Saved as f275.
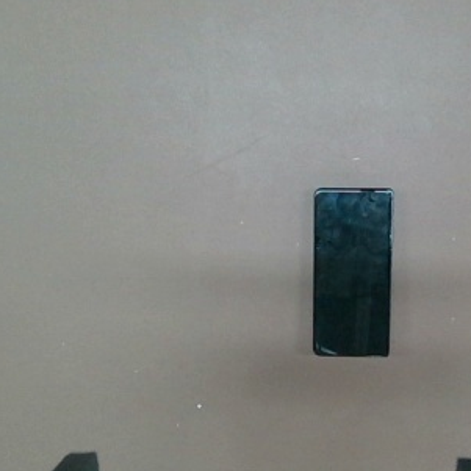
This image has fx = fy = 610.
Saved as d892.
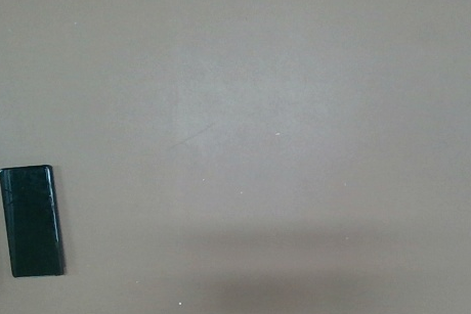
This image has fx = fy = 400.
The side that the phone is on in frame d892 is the left.
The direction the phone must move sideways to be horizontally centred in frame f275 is left.
